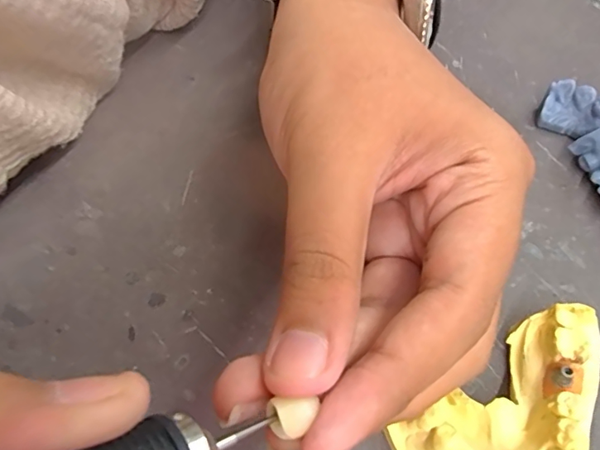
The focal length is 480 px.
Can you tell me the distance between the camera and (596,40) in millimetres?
208

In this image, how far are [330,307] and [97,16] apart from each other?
126mm

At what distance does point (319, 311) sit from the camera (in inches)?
3.71

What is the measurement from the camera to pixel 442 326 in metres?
0.090

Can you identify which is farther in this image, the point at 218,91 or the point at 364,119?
the point at 218,91

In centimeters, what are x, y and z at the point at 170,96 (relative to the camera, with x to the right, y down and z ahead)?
(-5.2, -5.3, 20.2)

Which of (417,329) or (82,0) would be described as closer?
(417,329)

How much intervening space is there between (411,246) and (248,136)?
9.2cm

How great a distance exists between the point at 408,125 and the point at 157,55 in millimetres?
143

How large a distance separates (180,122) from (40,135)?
0.162 feet

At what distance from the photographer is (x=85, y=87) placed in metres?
0.189

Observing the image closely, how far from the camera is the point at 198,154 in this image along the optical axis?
18.8 centimetres

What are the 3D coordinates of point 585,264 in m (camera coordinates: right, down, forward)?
(0.100, 0.014, 0.157)

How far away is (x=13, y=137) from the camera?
15.5cm

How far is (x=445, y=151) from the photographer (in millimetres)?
109

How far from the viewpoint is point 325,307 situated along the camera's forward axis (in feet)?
0.309

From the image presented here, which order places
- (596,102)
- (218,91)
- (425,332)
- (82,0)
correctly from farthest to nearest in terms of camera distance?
(218,91)
(596,102)
(82,0)
(425,332)

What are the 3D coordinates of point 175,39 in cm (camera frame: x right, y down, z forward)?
(-5.4, -8.2, 21.7)

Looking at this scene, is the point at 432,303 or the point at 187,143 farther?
the point at 187,143

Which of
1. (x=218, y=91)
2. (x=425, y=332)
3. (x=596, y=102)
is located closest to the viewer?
(x=425, y=332)

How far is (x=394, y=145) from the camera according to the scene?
110mm

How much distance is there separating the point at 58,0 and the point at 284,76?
0.240ft

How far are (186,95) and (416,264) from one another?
12.7 centimetres
